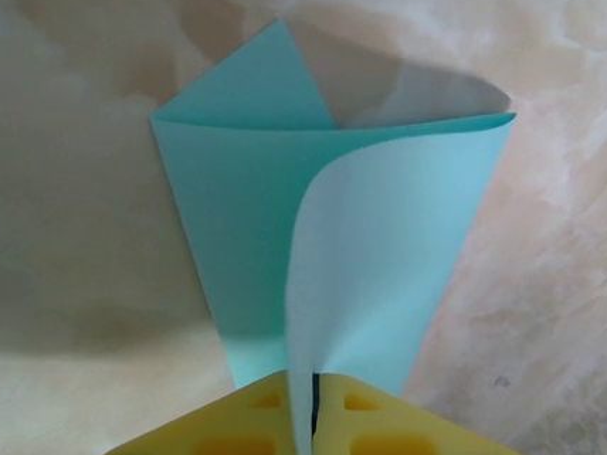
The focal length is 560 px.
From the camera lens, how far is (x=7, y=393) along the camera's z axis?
87 mm

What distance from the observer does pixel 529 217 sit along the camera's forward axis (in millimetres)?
143

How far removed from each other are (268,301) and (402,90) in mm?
44

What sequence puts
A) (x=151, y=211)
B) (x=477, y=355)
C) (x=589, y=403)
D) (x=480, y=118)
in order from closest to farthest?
(x=151, y=211) < (x=480, y=118) < (x=477, y=355) < (x=589, y=403)

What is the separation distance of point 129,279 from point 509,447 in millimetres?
232

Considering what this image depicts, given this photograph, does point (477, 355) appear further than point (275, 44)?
Yes

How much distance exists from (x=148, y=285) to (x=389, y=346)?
0.07 m

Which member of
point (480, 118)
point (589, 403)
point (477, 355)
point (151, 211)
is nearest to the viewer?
point (151, 211)

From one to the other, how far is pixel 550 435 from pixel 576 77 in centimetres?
23.6

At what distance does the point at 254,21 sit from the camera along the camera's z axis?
0.07 metres

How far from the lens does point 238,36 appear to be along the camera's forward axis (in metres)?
0.07

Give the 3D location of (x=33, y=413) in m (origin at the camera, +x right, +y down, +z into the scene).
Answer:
(-0.044, 0.030, 0.092)

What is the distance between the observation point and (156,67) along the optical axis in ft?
0.23

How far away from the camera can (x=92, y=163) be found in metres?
0.07

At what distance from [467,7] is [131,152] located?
5.9cm

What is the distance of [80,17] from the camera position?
61mm

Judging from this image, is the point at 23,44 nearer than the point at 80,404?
Yes

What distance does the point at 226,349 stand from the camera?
0.11 meters

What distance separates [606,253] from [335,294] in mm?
124

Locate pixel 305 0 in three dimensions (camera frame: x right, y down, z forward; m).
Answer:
(0.000, -0.031, 0.074)

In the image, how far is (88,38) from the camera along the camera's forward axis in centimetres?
6.3

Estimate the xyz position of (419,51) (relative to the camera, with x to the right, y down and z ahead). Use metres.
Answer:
(0.019, -0.029, 0.090)

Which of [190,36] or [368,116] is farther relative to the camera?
[368,116]
